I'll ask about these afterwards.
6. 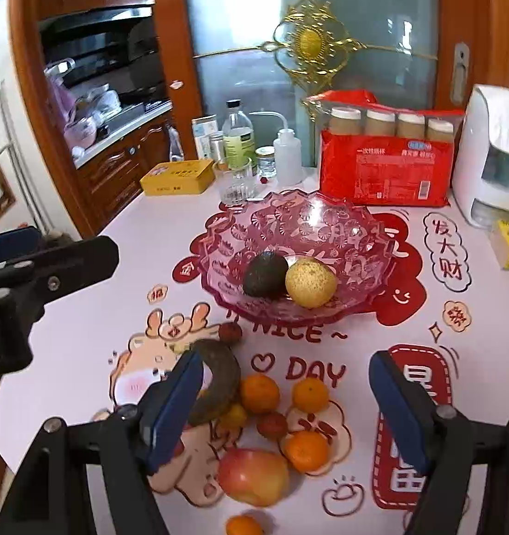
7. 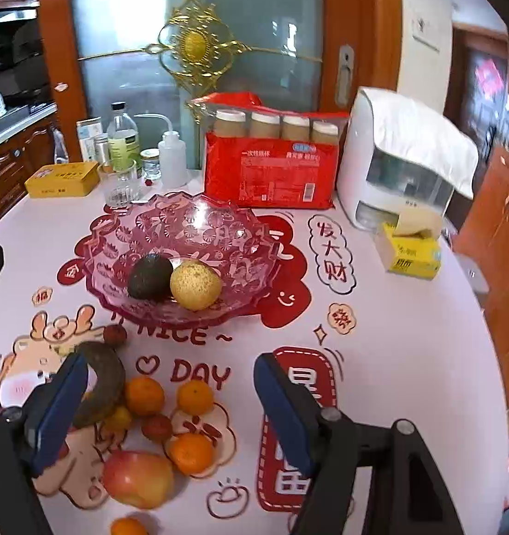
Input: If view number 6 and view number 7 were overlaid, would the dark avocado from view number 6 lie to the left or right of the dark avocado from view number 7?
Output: right
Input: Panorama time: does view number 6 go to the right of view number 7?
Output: no
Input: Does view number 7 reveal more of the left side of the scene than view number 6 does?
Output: no
